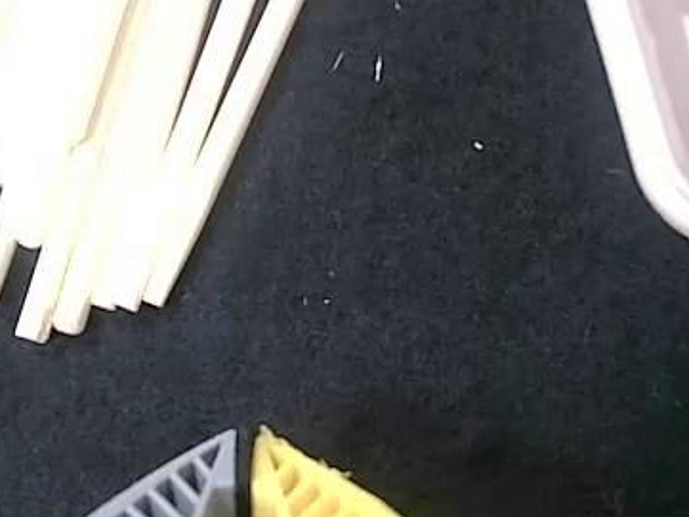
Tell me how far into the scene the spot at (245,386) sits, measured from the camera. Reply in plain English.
It's about 14.8 centimetres away.
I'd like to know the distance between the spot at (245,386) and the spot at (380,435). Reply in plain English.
It comes to 2.5 centimetres.
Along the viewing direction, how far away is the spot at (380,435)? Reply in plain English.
About 14.4 centimetres from the camera.
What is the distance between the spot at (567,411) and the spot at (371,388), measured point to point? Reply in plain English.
I get 3.2 centimetres.
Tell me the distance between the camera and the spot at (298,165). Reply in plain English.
Estimated at 15.8 centimetres.
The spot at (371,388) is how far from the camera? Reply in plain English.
The depth is 14.6 centimetres.
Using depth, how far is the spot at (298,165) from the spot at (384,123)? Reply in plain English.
approx 1.7 centimetres
